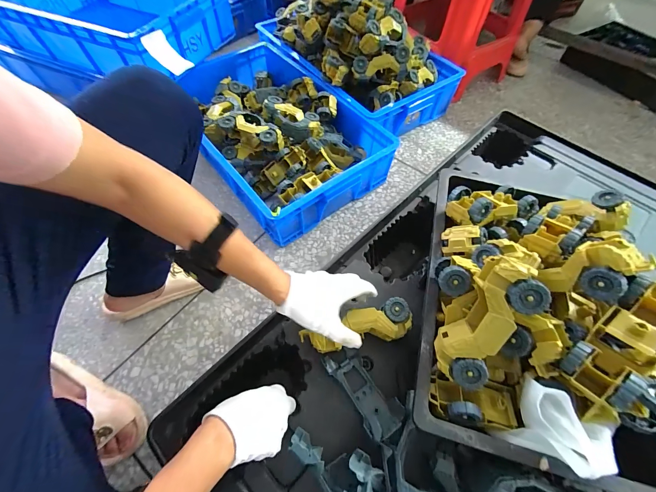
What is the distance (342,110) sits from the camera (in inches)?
30.29

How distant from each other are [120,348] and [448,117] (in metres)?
1.088

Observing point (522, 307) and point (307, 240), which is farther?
point (307, 240)

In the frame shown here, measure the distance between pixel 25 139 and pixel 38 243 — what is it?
0.206 m

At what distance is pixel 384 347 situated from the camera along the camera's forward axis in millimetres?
467

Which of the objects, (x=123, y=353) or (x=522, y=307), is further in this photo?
(x=123, y=353)

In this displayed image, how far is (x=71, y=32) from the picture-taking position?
72.5 centimetres

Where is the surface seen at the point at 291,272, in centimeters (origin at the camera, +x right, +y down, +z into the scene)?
(-4.9, 3.6, 38.4)

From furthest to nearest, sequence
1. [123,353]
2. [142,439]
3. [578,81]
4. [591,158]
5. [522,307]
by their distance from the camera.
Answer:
1. [578,81]
2. [591,158]
3. [123,353]
4. [142,439]
5. [522,307]

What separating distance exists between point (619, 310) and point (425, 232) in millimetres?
371

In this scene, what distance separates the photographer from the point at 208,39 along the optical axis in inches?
33.34

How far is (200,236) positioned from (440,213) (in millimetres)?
381

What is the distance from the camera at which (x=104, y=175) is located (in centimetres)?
27.1

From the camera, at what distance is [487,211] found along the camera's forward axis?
0.445 m

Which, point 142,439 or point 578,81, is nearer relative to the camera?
point 142,439

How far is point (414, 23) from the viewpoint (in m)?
1.120

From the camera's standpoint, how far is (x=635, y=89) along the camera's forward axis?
0.990 metres

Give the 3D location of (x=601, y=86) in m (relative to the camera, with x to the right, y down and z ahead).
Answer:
(1.000, -0.585, 1.042)

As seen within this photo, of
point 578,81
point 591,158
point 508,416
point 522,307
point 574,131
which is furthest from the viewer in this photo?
point 578,81

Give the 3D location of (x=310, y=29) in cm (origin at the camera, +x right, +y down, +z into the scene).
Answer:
(-4.7, -59.7, 78.5)

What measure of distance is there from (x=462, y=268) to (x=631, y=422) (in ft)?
0.855

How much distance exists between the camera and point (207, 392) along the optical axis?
17.99 inches

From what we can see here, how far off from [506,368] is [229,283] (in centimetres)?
53.6
